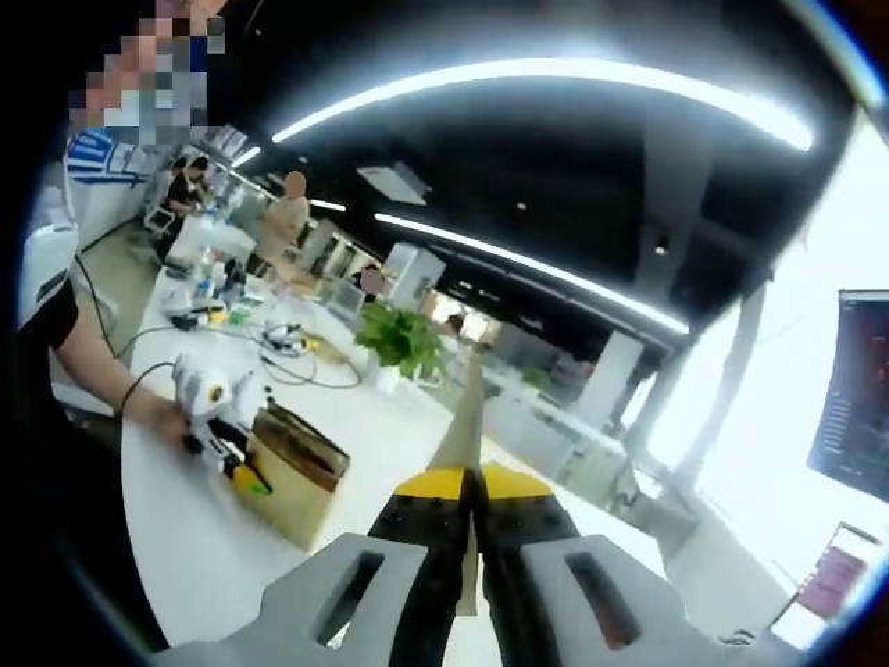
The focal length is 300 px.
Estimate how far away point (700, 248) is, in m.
2.138
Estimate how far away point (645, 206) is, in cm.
219.7
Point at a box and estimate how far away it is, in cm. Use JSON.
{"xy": [299, 475], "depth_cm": 25.7}
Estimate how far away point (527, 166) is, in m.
2.617
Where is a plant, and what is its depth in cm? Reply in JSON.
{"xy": [396, 338], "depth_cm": 99.1}
